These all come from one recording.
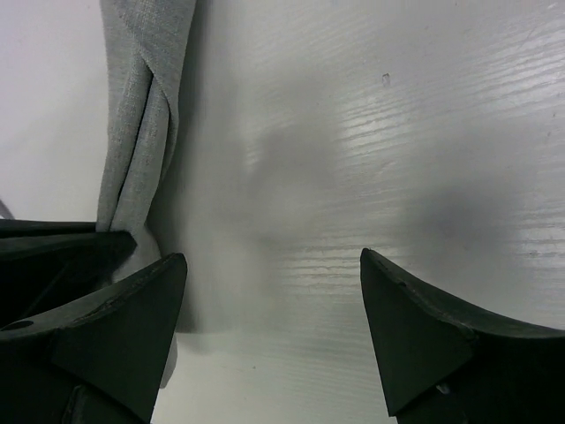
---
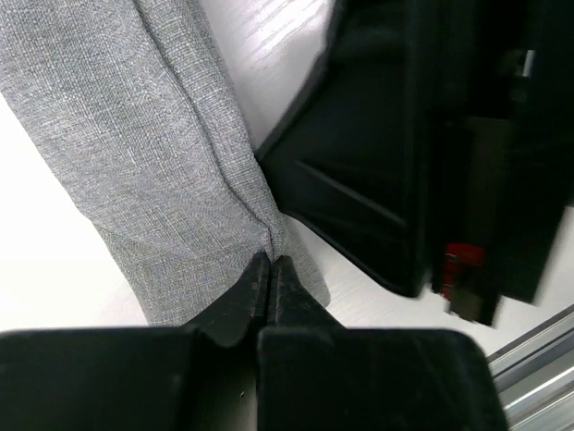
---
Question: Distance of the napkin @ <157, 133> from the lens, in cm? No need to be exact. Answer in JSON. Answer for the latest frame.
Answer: {"value_cm": 13}

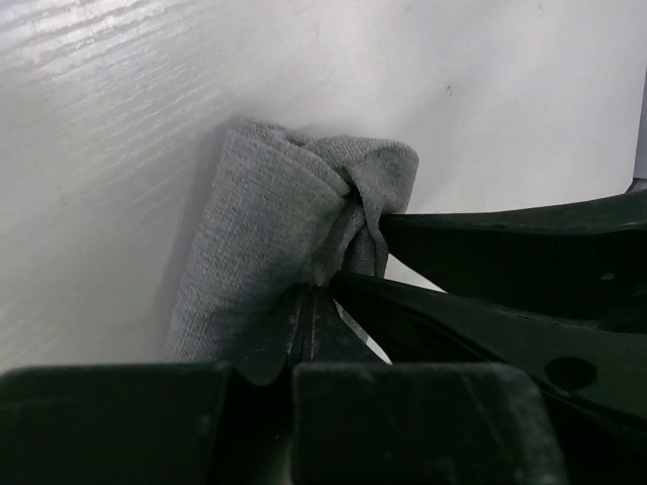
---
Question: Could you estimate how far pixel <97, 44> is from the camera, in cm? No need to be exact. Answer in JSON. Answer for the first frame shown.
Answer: {"value_cm": 26}

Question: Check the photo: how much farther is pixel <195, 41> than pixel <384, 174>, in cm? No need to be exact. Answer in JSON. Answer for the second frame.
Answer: {"value_cm": 5}

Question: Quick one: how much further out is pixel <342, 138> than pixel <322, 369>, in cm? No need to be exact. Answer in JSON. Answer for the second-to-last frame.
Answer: {"value_cm": 6}

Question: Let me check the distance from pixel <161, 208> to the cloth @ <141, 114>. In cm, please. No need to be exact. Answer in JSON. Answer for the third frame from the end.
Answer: {"value_cm": 8}

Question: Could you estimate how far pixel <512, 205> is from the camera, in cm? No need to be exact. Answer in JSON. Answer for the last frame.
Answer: {"value_cm": 26}

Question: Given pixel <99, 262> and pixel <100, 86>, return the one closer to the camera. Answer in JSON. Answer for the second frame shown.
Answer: {"value": "pixel <100, 86>"}

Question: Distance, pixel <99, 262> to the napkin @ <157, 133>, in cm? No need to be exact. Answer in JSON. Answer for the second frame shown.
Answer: {"value_cm": 8}

